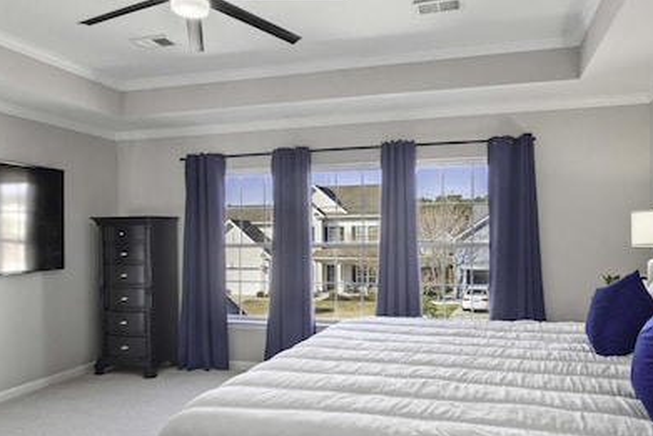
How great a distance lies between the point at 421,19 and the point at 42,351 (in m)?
4.30

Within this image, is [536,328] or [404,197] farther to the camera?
[404,197]

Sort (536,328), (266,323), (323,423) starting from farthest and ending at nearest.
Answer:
(266,323)
(536,328)
(323,423)

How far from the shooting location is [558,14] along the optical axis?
11.1 ft

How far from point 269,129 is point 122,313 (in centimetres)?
231

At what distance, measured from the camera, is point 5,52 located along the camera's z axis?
152 inches

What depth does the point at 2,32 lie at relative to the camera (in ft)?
12.3

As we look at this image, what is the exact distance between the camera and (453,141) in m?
4.57

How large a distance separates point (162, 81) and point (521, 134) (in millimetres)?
3284

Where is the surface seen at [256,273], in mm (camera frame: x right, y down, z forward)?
(-737, 596, 5434)

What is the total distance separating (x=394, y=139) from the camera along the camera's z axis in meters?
4.77

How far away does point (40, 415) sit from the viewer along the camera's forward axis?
12.8 ft

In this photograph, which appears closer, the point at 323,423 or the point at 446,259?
the point at 323,423

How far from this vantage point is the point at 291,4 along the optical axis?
3305 millimetres

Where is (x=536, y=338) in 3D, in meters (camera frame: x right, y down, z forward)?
(1.12, 0.64, 2.61)

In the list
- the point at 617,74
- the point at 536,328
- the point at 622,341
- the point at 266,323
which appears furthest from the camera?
the point at 266,323

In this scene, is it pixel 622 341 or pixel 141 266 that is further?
pixel 141 266

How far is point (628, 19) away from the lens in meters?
2.74

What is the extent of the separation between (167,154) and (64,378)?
2.40 m

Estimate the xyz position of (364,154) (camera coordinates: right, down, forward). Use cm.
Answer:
(38, -60, 485)

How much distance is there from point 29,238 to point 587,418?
4542 millimetres

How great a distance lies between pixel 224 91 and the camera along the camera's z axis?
4655mm

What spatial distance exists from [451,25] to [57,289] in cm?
417
